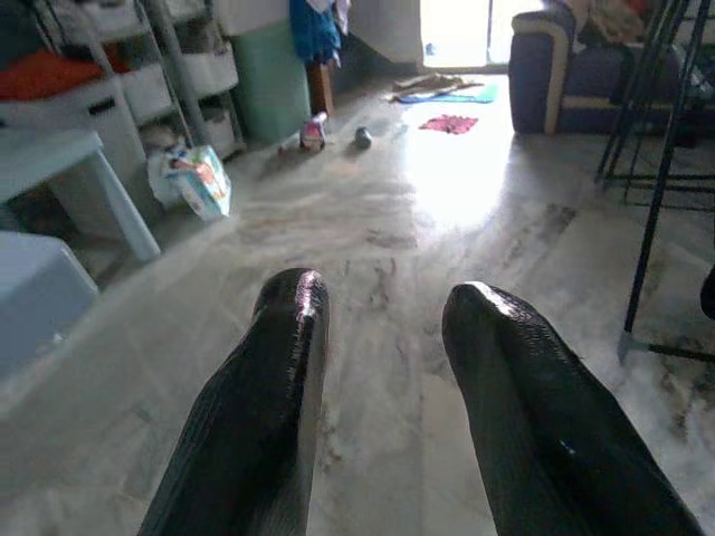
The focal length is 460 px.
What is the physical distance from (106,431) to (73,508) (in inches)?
6.25

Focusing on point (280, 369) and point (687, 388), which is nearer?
point (280, 369)

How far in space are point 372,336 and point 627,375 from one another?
1.864 feet

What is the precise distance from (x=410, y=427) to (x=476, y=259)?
588 millimetres

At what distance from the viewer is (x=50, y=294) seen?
0.896ft

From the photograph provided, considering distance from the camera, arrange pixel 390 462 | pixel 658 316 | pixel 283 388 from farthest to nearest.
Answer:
pixel 658 316, pixel 390 462, pixel 283 388

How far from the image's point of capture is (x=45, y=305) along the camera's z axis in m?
0.271

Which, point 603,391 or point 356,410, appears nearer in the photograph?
point 603,391

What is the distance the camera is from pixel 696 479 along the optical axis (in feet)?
2.618

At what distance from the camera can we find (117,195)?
1.382 meters

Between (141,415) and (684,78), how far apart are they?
129.4 centimetres

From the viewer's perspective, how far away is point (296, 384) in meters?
0.062

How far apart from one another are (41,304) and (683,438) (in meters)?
1.034

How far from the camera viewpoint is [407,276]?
1307 millimetres

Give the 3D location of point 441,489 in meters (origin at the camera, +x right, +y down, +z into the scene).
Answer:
(0.147, 0.409, 0.829)

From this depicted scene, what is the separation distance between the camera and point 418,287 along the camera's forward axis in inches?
49.90

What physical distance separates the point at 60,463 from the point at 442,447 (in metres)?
0.785

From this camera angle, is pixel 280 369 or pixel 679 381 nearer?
pixel 280 369

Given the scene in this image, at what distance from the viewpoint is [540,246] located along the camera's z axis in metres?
1.362

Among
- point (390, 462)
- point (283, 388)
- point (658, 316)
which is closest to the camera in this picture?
point (283, 388)

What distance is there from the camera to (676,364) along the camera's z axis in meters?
0.988

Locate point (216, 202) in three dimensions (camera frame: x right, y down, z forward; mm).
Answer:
(-522, -226, 1644)

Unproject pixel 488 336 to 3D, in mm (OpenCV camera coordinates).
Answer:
(22, 12, 77)
